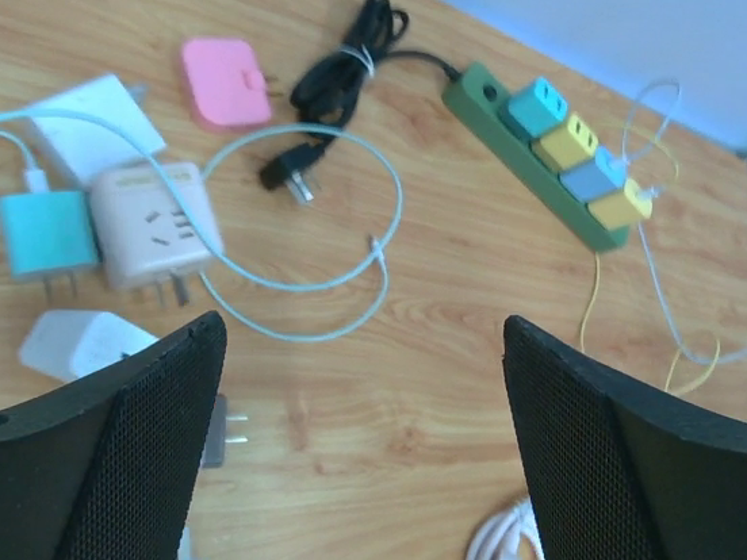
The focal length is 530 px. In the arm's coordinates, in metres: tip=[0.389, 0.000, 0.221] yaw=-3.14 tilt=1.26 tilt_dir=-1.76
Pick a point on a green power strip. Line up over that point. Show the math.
Green power strip: at (479, 95)
Spot straight below the gripper: (189, 393)
Gap right in the image ≈ 0.222 m
Gap up in the image ≈ 0.279 m
Image right, in the arm's axes = (cos(yaw), sin(yaw)) = (cos(-3.14), sin(-3.14)) = (-1.000, -0.002)
Image up, in the arm's axes = (-sin(yaw), cos(yaw)) = (0.002, -1.000)
Move = gap right × image right + gap up × image up = 0.222 × (-1.000, -0.002) + 0.279 × (0.002, -1.000) = (-0.221, -0.279) m
Target = tip + move = (0.389, 0.000) + (-0.221, -0.279) = (0.168, -0.279) m
Distance to move = √((-0.221)² + (-0.279)²) = 0.356 m
Lined up already (within 0.02 m)? 0.356 ≥ 0.02, so no
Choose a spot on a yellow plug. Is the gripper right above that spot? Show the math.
Yellow plug: at (569, 145)
Spot straight below the gripper: (189, 393)
Gap right in the image ≈ 0.294 m
Gap up in the image ≈ 0.230 m
Image right, in the arm's axes = (cos(yaw), sin(yaw)) = (cos(-3.14), sin(-3.14)) = (-1.000, -0.002)
Image up, in the arm's axes = (-sin(yaw), cos(yaw)) = (0.002, -1.000)
Move = gap right × image right + gap up × image up = 0.294 × (-1.000, -0.002) + 0.230 × (0.002, -1.000) = (-0.294, -0.231) m
Target = tip + move = (0.389, 0.000) + (-0.294, -0.231) = (0.095, -0.231) m
Distance to move = √((-0.294)² + (-0.231)²) = 0.374 m
Lined up (within 0.02 m)? 0.374 ≥ 0.02, so no
